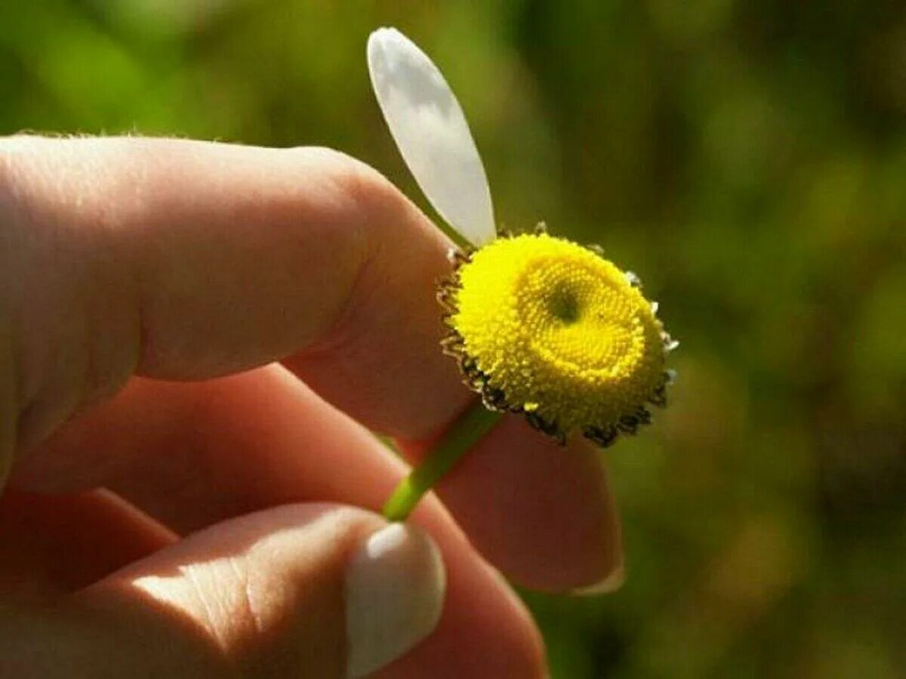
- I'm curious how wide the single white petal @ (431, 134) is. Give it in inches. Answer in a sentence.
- The breadth of the single white petal @ (431, 134) is about 0.2 in.
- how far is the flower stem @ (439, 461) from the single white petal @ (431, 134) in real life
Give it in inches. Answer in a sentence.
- In the real scene, the single white petal @ (431, 134) and the flower stem @ (439, 461) are separated by 0.9 in, point to point.
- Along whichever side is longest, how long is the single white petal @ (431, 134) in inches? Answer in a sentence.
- In the real world, the longest dimension of the single white petal @ (431, 134) is about 0.6 in.
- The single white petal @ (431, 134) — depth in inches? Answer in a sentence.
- The camera depth at the single white petal @ (431, 134) is 5.4 in.
